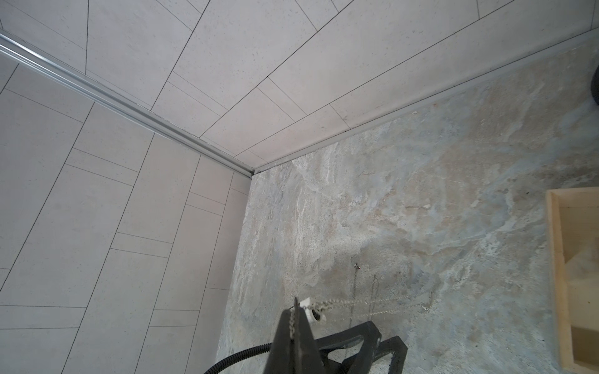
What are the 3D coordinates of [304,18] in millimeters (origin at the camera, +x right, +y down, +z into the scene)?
(20, -242, 303)

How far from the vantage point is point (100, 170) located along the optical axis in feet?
1.67

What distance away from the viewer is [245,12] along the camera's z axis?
12.12 inches

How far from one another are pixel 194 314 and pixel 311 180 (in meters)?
0.49

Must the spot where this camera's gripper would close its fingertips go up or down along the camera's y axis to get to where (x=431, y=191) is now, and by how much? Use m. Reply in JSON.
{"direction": "up", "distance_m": 0.060}

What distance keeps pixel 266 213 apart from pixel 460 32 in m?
0.51

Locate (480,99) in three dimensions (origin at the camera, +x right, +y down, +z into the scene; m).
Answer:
(0.279, -0.135, 0.307)

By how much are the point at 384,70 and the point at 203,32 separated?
0.31 metres

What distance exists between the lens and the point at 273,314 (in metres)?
0.47

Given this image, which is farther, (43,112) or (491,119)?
(43,112)

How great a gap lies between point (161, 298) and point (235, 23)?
2.001ft

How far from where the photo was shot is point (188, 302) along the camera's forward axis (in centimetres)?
60.1

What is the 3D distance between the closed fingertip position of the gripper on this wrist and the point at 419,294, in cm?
27.5

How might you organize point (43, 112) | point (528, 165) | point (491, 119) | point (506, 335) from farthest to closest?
point (43, 112), point (491, 119), point (528, 165), point (506, 335)

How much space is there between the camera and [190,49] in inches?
14.84

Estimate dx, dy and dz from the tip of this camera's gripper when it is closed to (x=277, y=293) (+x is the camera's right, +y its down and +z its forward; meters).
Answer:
(-0.030, 0.154, 0.389)

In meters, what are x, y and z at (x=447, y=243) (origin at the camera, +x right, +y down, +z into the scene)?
(0.214, 0.058, 0.284)

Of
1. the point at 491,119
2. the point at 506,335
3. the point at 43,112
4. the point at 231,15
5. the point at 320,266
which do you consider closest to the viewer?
the point at 506,335

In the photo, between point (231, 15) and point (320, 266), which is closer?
point (231, 15)

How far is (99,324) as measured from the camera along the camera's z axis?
0.47 m

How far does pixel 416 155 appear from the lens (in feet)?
1.15

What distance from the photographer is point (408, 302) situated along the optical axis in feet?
0.97

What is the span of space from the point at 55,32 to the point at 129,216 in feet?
1.20

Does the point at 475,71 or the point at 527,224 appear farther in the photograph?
the point at 475,71

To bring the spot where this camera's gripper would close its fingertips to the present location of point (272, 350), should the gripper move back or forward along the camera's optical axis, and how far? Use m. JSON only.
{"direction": "back", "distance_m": 0.027}

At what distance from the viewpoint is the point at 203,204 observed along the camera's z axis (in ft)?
2.17

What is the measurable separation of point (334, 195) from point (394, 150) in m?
0.14
